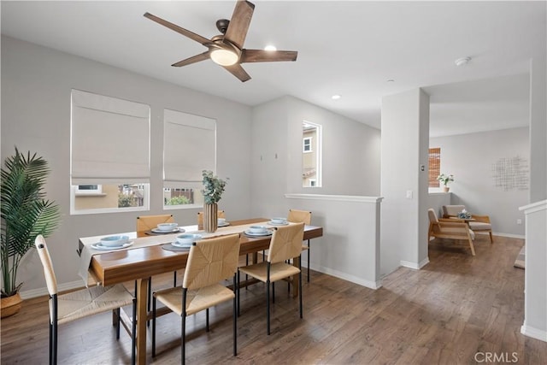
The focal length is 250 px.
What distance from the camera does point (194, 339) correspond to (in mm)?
2143

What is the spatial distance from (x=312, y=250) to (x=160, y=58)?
3.41m

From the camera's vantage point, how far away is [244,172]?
495 centimetres

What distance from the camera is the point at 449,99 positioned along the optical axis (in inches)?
179

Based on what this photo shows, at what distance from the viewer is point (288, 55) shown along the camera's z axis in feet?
7.11

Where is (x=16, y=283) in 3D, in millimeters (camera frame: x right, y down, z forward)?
(-2845, 1117, 2781)

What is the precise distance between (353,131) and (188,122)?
13.1ft

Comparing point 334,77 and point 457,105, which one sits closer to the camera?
point 334,77

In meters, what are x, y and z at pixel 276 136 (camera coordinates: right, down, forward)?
(0.05, -0.85, 4.60)

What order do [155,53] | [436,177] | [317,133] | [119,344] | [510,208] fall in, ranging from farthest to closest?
1. [436,177]
2. [510,208]
3. [317,133]
4. [155,53]
5. [119,344]

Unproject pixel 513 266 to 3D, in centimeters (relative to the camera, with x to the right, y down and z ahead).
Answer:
(392, 137, 411)

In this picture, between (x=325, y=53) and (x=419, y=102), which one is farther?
(x=419, y=102)

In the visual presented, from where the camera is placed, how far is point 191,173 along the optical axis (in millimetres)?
4219

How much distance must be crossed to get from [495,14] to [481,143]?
20.3 feet

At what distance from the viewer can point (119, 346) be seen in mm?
2039

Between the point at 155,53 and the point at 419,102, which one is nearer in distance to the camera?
the point at 155,53

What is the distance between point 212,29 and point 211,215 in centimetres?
188

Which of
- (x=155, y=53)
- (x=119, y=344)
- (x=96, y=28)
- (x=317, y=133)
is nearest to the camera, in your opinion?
(x=119, y=344)

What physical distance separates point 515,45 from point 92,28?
448 centimetres

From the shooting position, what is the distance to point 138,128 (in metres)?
3.63

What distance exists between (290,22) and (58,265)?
149 inches

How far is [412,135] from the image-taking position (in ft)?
13.1

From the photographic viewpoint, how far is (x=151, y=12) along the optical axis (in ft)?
7.57
